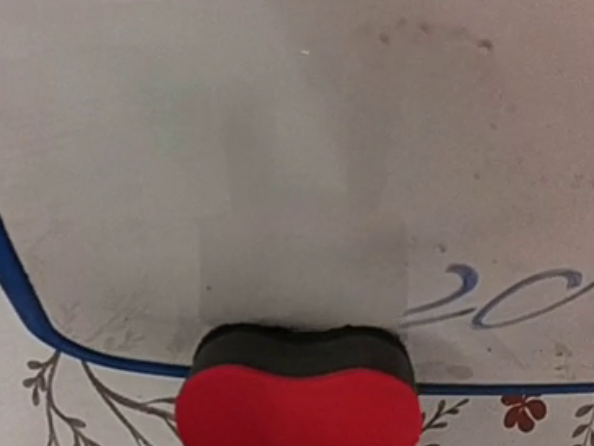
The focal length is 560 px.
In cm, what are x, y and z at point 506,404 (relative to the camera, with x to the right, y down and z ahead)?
(6.5, 5.6, 15.8)

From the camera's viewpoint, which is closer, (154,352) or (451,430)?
(154,352)

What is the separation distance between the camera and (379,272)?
0.076m

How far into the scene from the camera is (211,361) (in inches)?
3.15

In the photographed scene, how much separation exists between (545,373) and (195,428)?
0.078m

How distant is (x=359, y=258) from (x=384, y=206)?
1.1 centimetres

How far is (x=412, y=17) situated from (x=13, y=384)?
14.8 centimetres

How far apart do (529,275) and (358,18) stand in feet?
0.164

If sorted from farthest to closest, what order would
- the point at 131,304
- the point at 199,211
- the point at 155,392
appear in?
1. the point at 155,392
2. the point at 131,304
3. the point at 199,211

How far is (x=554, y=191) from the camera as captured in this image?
0.062 metres

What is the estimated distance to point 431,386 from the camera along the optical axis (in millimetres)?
117

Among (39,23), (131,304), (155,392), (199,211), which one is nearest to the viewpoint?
(39,23)

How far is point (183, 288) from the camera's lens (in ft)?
0.270

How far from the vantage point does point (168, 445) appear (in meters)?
0.146

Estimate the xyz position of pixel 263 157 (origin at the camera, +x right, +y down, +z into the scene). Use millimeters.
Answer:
(-4, -7, 59)

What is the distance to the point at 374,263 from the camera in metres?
0.075

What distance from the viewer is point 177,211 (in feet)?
0.219

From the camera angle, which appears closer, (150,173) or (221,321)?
(150,173)

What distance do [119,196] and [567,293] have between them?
6.8cm

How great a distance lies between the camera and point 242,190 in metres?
0.063

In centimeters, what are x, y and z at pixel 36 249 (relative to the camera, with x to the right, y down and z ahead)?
(-3.8, 0.4, 7.5)
